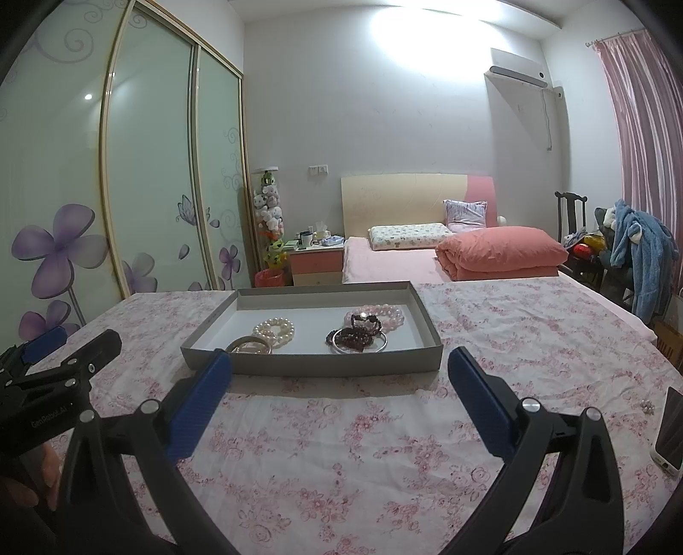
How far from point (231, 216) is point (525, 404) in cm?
222.9

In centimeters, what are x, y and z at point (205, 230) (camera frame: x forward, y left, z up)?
(158.3, 90.4, 32.7)

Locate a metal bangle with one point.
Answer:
[249,345]

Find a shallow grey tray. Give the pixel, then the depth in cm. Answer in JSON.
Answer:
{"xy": [298, 364], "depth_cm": 28.1}

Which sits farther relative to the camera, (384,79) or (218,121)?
(384,79)

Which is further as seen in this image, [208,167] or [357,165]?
[357,165]

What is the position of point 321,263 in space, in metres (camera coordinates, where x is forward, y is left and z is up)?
(2.153, 0.154, 0.126)

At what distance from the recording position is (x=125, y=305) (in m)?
0.526

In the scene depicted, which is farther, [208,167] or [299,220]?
[299,220]

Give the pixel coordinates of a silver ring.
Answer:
[385, 344]

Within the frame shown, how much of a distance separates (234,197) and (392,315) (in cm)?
204.4

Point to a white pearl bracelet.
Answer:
[274,330]

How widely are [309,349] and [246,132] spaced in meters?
2.479

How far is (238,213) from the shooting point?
2122mm

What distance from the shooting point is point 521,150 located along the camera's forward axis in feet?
6.629

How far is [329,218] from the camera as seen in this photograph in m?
2.375

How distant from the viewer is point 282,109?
2053 millimetres

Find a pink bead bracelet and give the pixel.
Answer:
(386, 315)

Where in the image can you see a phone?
[670, 431]

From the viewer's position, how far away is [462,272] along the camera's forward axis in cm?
122.8

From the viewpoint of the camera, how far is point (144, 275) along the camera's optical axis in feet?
3.405

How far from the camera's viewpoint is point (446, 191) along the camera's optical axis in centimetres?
216.1

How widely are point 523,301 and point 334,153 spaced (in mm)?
2166
